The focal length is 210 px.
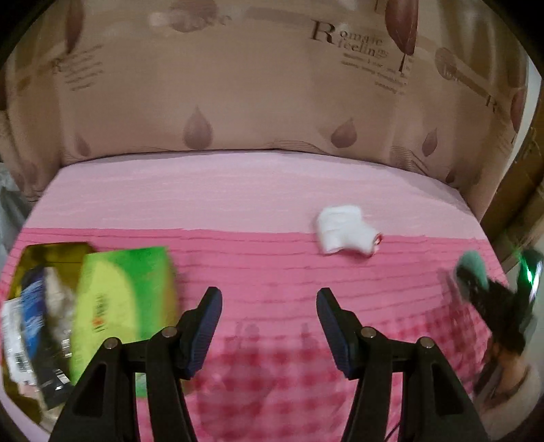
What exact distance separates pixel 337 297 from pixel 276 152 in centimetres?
29.2

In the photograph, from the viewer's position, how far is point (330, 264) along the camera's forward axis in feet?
0.794

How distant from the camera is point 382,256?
259mm

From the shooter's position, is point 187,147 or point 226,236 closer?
point 226,236

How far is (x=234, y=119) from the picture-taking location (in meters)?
0.343

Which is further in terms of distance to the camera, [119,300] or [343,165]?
[343,165]

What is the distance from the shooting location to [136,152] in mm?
352

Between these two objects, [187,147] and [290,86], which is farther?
[187,147]

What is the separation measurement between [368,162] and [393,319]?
1.133 ft

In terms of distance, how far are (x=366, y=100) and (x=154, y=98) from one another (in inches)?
15.18

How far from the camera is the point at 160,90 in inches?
10.98

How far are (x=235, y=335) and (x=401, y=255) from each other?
0.252 m

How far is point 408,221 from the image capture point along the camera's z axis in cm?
32.1

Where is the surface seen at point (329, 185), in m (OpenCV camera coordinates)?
(0.100, -0.061, 0.350)

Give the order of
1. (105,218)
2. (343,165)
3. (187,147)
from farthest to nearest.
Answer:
(343,165), (187,147), (105,218)

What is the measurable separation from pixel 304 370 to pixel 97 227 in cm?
33.3

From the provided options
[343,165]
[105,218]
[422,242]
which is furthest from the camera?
[343,165]

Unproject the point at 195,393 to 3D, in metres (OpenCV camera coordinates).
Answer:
(-0.067, 0.150, 0.128)

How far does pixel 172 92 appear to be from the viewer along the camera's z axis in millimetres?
287

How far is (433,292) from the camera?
0.223 meters

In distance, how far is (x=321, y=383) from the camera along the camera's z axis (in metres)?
0.146

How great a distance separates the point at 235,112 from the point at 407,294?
15.41 inches

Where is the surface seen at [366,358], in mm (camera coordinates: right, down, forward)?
(35, 50, 59)
